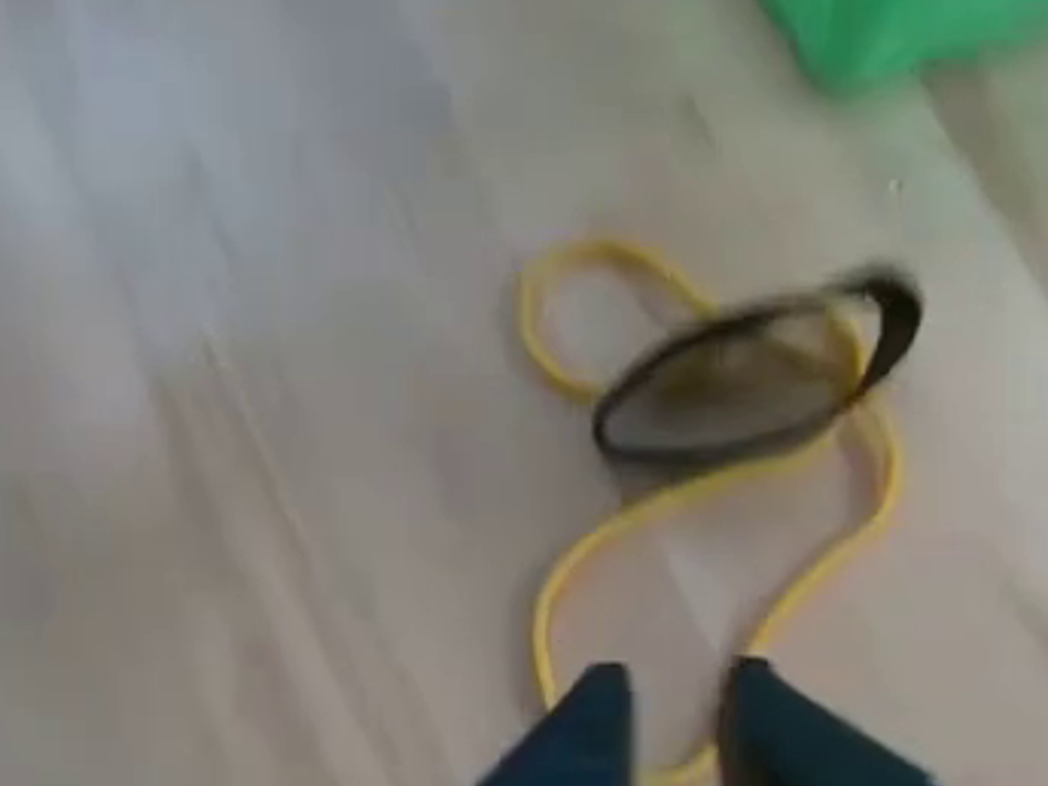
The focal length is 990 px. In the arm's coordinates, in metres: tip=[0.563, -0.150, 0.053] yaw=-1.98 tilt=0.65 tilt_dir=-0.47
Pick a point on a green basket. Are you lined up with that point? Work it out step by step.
Green basket: at (942, 28)
Spot straight below the gripper: (641, 741)
Gap right in the image ≈ 0.053 m
Gap up in the image ≈ 0.124 m
Image right, in the arm's axes = (cos(yaw), sin(yaw)) = (cos(-1.98), sin(-1.98)) = (-0.398, -0.917)
Image up, in the arm's axes = (-sin(yaw), cos(yaw)) = (0.917, -0.398)
Move = gap right × image right + gap up × image up = 0.053 × (-0.398, -0.917) + 0.124 × (0.917, -0.398) = (0.093, -0.098) m
New position = tip + move = (0.563, -0.150) + (0.093, -0.098) = (0.656, -0.248) m
Length of the move = √(0.093² + (-0.098)²) = 0.135 m
Lined up (within 0.02 m)? 0.135 ≥ 0.02, so no
